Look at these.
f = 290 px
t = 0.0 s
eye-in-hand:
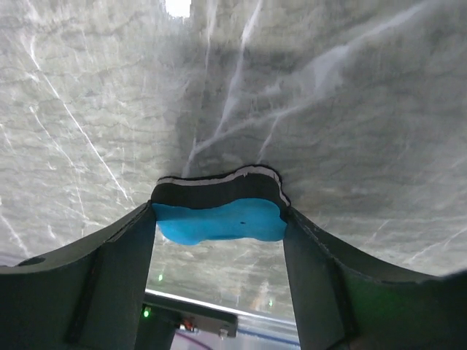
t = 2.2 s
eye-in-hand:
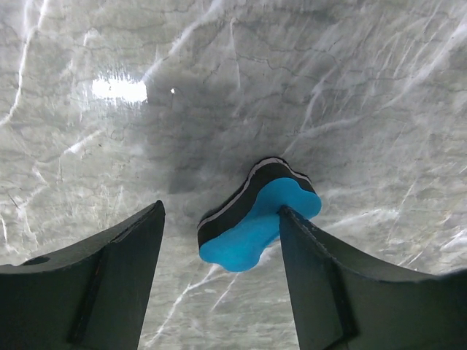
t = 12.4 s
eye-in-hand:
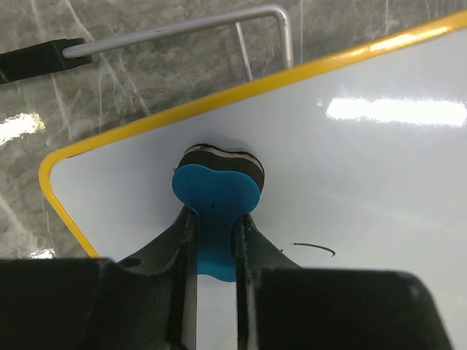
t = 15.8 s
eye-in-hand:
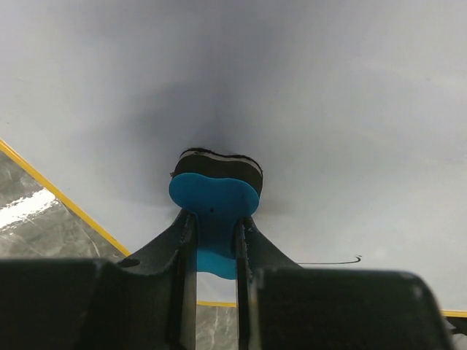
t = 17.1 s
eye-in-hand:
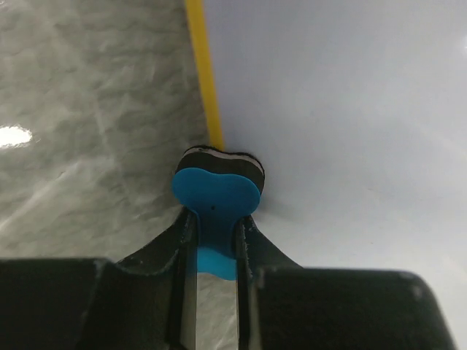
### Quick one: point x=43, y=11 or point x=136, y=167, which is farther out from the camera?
point x=136, y=167

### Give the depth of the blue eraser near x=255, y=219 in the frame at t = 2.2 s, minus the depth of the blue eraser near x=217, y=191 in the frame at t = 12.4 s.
2.9 cm

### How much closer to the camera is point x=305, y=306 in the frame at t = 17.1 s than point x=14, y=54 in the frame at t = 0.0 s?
8.2 cm

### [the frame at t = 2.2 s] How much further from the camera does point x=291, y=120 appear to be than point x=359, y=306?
8.2 cm

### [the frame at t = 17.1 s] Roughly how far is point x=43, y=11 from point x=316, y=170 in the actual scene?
11.0 cm

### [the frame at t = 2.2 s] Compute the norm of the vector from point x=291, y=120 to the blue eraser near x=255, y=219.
5.3 cm

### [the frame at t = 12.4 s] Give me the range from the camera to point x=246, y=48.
22.7 cm

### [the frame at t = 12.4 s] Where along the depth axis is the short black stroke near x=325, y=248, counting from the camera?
17.1 cm

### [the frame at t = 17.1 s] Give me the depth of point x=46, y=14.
9.5 cm

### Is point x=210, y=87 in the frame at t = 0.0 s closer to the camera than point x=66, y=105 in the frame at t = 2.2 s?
yes

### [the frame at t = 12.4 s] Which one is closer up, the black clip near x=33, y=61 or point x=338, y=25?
the black clip near x=33, y=61

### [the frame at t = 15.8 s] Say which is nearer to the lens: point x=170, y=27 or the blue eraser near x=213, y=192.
point x=170, y=27

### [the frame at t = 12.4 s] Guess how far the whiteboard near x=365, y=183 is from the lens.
15.1 cm

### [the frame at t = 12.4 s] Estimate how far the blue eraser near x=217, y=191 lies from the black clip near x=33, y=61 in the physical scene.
13.0 cm

